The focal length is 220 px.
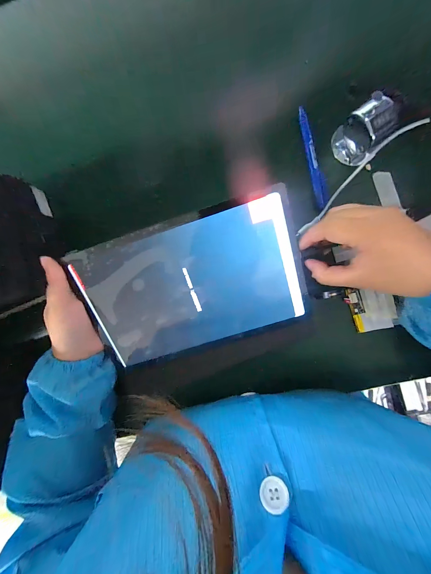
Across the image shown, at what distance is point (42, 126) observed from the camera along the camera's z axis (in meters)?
0.547

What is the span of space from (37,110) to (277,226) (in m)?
0.690

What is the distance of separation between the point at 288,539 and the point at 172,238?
0.236m

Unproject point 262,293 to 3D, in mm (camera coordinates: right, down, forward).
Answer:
(52, 7, 241)

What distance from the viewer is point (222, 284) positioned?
0.780ft

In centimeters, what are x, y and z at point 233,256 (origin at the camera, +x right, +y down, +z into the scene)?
(1.9, -3.2, 23.1)

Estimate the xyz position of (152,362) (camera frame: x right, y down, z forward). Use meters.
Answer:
(-0.074, 0.090, 0.257)

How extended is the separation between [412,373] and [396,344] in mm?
36

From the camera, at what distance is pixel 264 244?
226mm

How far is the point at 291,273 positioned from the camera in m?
0.234

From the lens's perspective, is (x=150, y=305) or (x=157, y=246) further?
(x=150, y=305)

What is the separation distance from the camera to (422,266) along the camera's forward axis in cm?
17.6

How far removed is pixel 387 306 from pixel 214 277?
8.23 inches

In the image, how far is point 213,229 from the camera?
21.9 centimetres

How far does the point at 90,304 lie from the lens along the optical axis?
239mm

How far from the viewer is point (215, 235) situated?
0.725ft

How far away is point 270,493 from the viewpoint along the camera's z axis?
5.96 inches

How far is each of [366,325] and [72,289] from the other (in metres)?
0.337

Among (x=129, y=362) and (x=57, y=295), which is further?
(x=129, y=362)

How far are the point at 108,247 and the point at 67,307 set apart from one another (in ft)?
0.249
